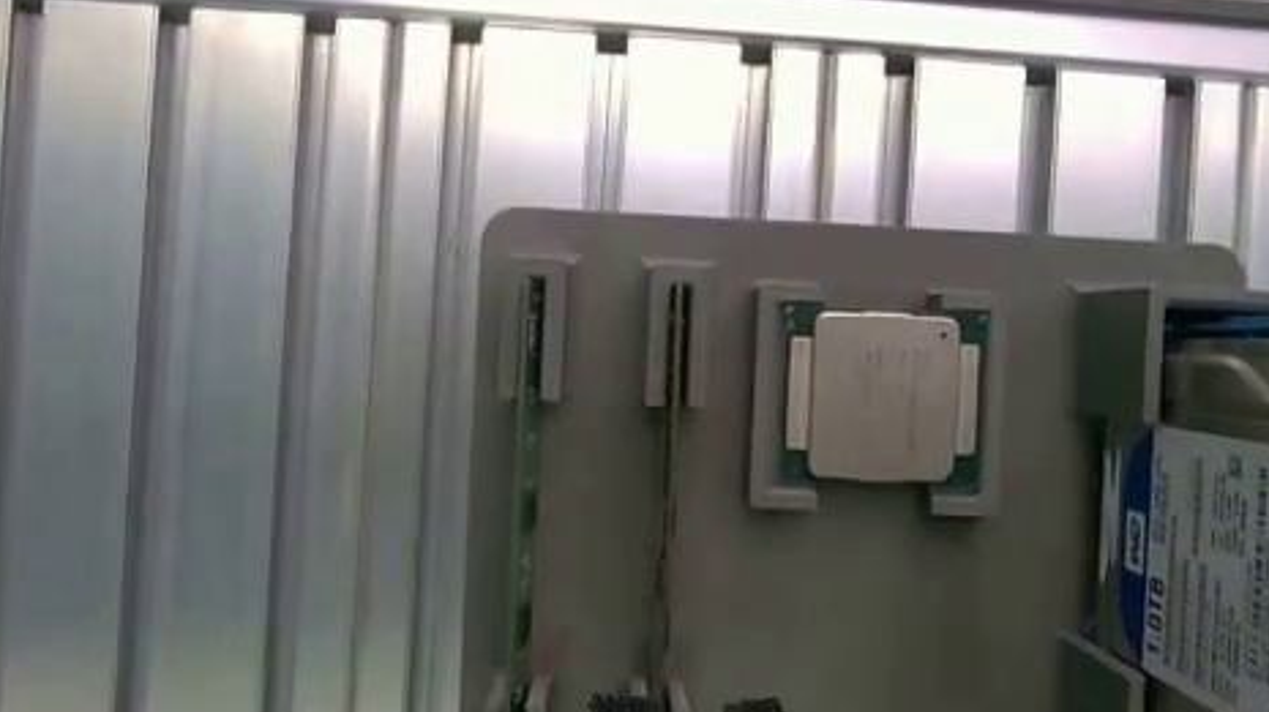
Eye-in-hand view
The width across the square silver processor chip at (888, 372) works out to 3.7 cm.
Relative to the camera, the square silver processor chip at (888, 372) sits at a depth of 27.4 cm.
